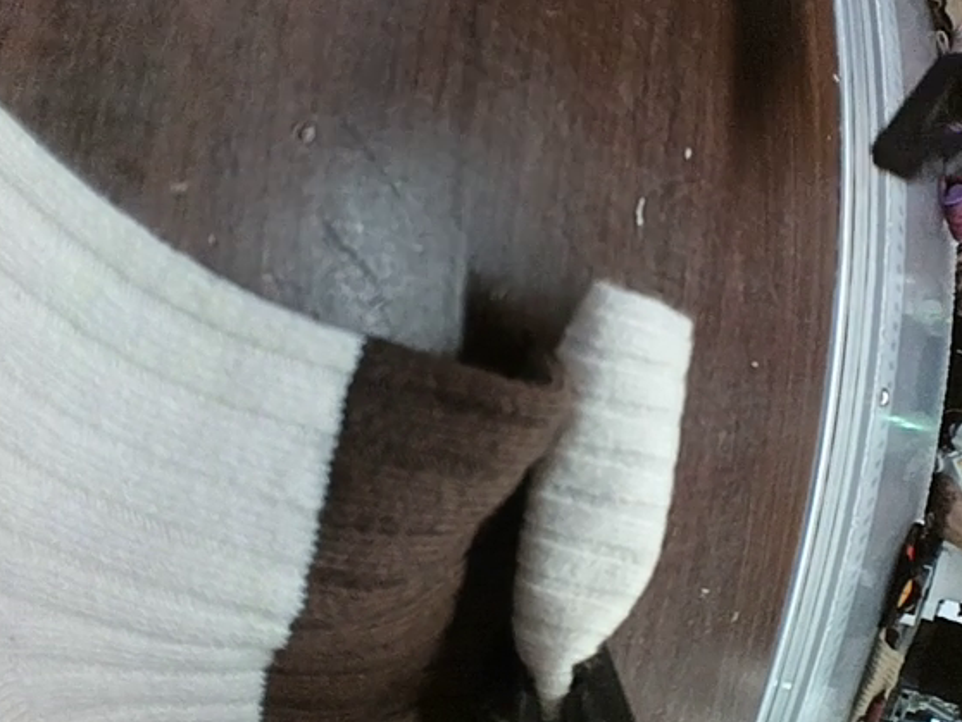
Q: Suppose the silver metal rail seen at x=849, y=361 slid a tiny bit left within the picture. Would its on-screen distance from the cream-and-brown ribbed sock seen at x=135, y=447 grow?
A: no
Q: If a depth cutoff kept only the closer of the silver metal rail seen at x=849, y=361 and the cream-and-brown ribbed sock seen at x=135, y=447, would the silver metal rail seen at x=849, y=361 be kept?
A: no
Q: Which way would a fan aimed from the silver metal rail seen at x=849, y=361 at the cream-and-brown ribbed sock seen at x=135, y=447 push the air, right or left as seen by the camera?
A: left
